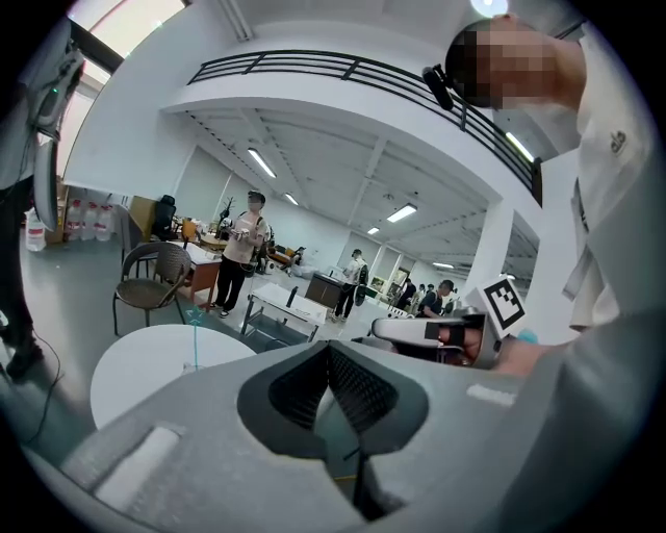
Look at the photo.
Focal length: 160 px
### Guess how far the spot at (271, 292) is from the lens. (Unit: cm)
about 151.8 centimeters

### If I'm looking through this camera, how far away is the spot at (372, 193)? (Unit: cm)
about 328.0 centimeters

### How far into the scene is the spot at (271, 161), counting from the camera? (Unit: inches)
about 138.5 inches

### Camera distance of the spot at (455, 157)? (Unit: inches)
about 43.4 inches

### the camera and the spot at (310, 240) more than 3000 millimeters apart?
yes

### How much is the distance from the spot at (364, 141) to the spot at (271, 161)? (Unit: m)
about 2.798 meters

